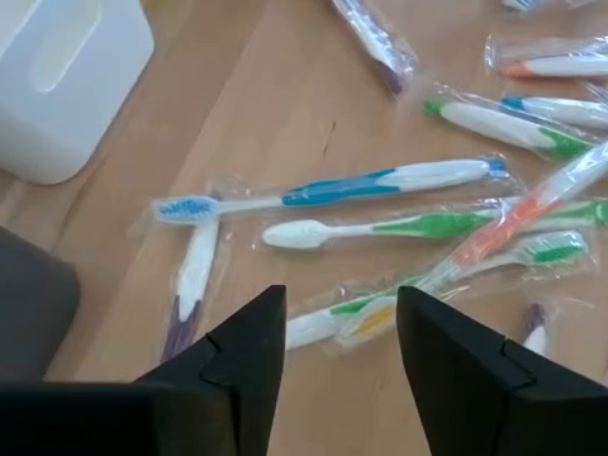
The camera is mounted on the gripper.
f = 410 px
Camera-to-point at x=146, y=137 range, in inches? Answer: 9.7 in
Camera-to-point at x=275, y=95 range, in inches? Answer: 9.8 in
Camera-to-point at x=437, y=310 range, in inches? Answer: 3.5 in
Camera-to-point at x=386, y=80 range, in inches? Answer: 9.5 in
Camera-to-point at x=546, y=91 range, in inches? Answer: 9.2 in
